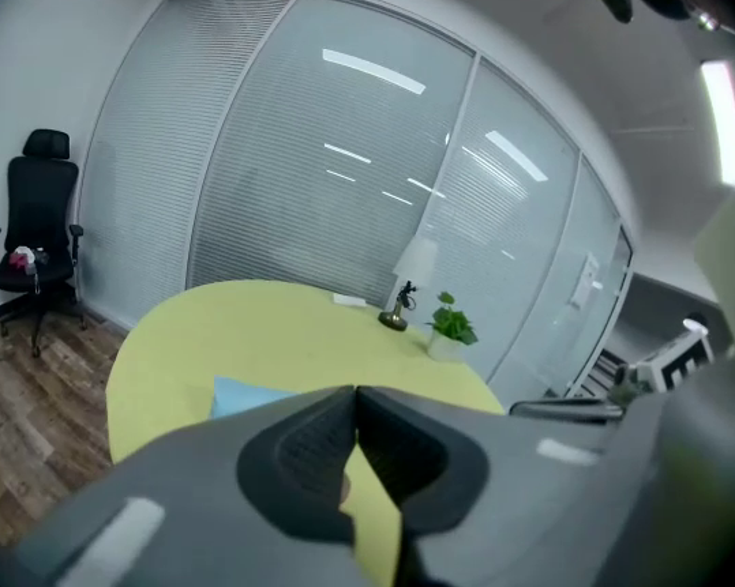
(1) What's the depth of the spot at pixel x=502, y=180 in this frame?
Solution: Roughly 0.978m.
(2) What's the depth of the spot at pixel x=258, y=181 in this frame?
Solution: Roughly 0.783m.
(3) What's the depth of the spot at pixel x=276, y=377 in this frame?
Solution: Roughly 0.350m.
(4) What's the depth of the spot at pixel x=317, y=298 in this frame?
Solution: Roughly 0.815m.
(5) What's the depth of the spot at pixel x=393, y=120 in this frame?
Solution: Roughly 0.795m.
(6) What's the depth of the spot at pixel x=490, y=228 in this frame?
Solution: Roughly 1.057m.
